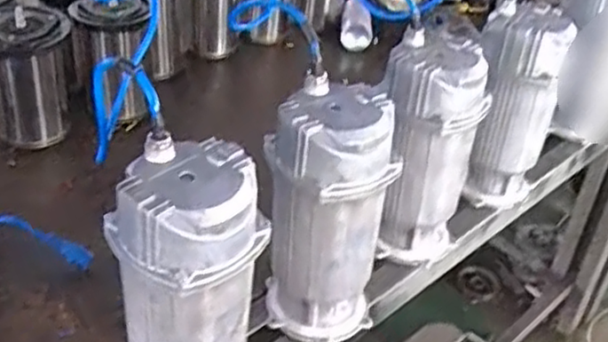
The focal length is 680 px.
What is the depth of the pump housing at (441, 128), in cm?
91.5
